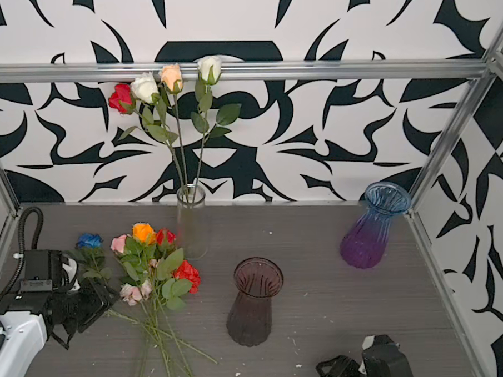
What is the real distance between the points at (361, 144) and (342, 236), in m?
0.259
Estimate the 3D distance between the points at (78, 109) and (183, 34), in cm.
31.6
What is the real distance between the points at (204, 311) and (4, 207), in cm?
69.8
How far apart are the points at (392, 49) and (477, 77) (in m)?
0.214
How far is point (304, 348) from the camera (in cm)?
95.3
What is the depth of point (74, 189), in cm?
125.2
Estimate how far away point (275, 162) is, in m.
1.186
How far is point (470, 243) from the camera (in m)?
1.010
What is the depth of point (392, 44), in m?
0.932
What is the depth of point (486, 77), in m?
0.958
